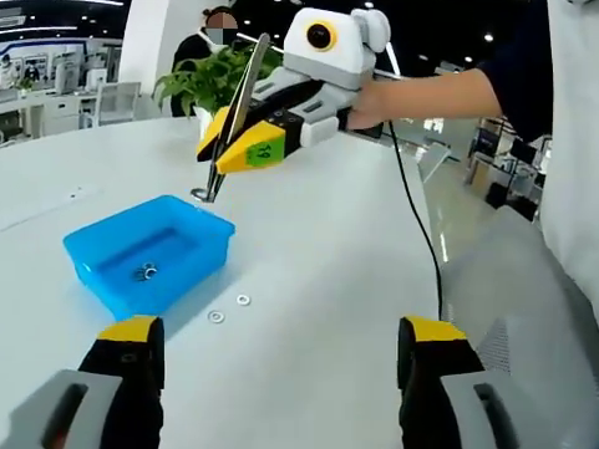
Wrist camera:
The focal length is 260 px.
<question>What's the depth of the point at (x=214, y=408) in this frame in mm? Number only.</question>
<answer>156</answer>
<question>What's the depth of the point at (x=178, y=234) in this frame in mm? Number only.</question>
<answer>335</answer>
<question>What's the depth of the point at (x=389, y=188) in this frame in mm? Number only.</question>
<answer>771</answer>
